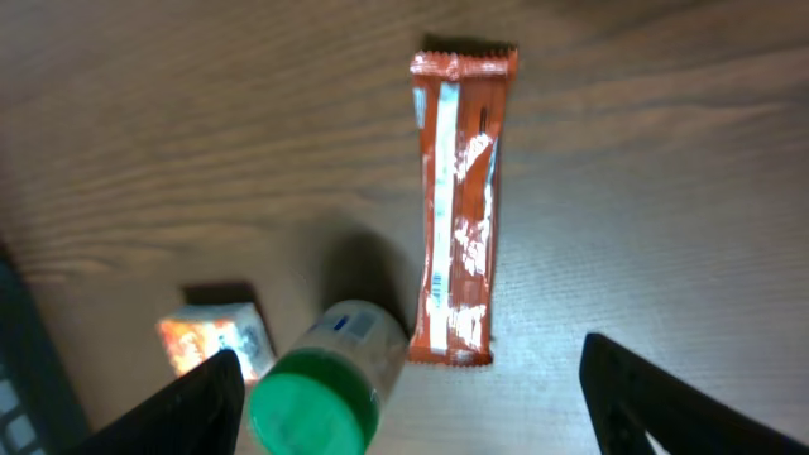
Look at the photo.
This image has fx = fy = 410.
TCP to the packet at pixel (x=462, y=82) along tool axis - 14.6 cm
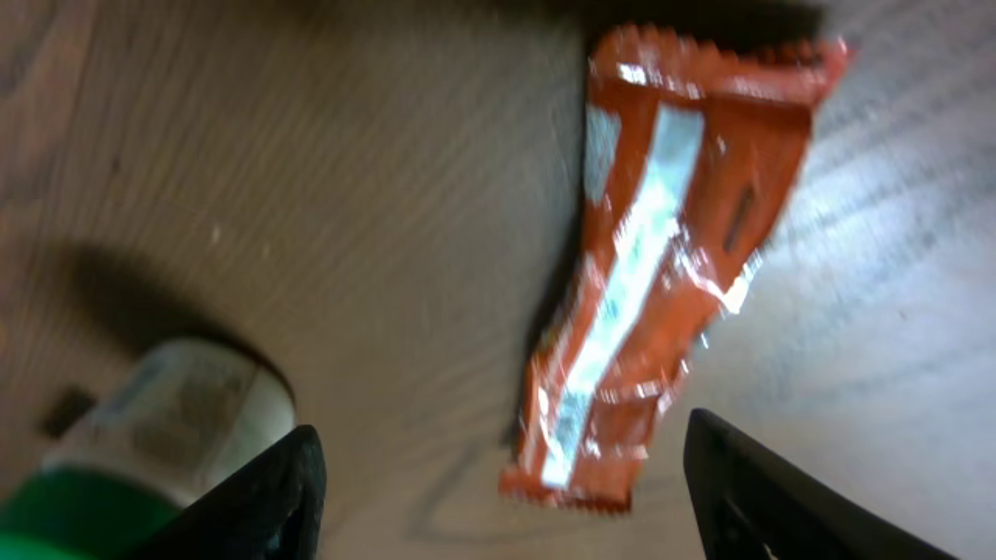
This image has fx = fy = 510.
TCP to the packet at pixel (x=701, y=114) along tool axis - 3.7 cm
